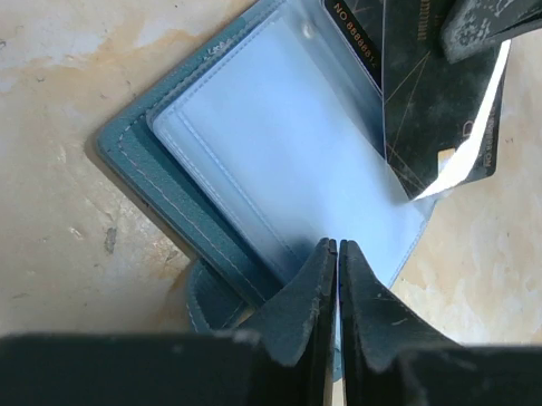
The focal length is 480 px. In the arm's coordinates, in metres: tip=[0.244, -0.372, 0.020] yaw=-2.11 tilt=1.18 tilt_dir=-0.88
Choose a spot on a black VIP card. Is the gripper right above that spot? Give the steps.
Black VIP card: at (434, 88)
Spot straight below the gripper: (313, 254)
Error right in the image ~ 0.034 m
Error up in the image ~ 0.059 m
Image right, in the arm's axes = (cos(yaw), sin(yaw)) = (cos(-2.11), sin(-2.11)) = (-0.513, -0.858)
Image up, in the arm's axes = (-sin(yaw), cos(yaw)) = (0.858, -0.513)
Move = error right * image right + error up * image up = 0.034 * (-0.513, -0.858) + 0.059 * (0.858, -0.513) = (0.033, -0.059) m
New position = tip + move = (0.244, -0.372) + (0.033, -0.059) = (0.277, -0.431) m
Length of the move = sqrt(0.033**2 + (-0.059)**2) = 0.068 m
Lined up (within 0.02 m)? 0.068 >= 0.02, so no
